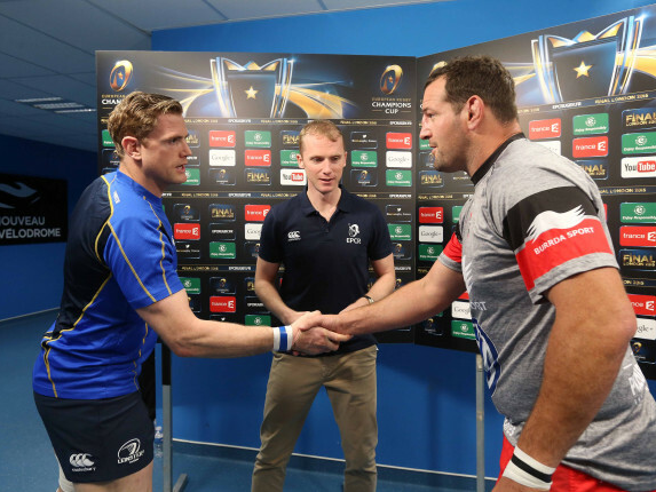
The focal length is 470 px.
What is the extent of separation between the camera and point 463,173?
2203mm

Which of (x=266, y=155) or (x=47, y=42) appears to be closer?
(x=266, y=155)

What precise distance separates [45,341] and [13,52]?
11.2ft

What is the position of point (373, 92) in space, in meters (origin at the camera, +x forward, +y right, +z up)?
(2.38, 0.23, 0.79)

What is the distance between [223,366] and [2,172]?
239 inches

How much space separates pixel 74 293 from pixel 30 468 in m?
2.17

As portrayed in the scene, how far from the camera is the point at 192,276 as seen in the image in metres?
2.48

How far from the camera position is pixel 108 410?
1.34m

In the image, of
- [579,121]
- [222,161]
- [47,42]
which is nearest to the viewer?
[579,121]

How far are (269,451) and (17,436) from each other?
7.55 feet

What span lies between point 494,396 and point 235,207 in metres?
1.72

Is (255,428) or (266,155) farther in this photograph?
(255,428)

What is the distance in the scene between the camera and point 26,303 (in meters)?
7.38

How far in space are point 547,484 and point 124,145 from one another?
1407 millimetres

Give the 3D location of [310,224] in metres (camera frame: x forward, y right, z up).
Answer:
(2.05, -0.08, 0.09)

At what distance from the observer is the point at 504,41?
2.05m

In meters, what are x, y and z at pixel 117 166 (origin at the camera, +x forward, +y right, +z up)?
(2.37, -1.07, 0.40)

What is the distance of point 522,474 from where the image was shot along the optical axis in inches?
30.4

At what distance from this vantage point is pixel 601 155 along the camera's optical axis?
1864 mm

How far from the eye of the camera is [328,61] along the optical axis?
2367mm

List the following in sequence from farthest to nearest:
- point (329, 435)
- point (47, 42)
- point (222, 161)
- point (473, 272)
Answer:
point (47, 42), point (329, 435), point (222, 161), point (473, 272)

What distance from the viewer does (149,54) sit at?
7.77 feet

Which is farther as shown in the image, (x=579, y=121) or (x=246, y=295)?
(x=246, y=295)
